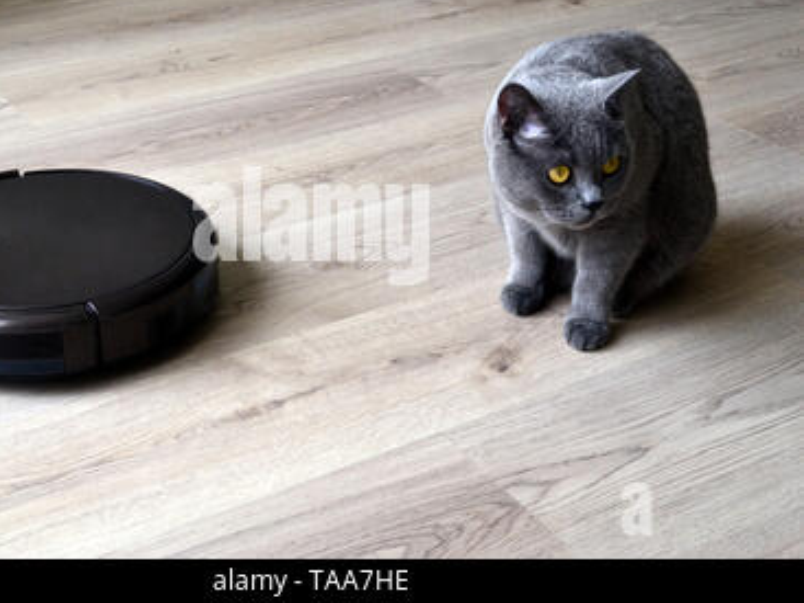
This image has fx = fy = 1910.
narrower than 0.1 m, the gray cat? Write 1 for yes and 0 for no.

0

Need depth of the gray cat from the camera. [metres] Leave out the unit.

1.74

Can you tell how far the black robot vacuum is from the camera? [metres] Leave out the unit.

1.85

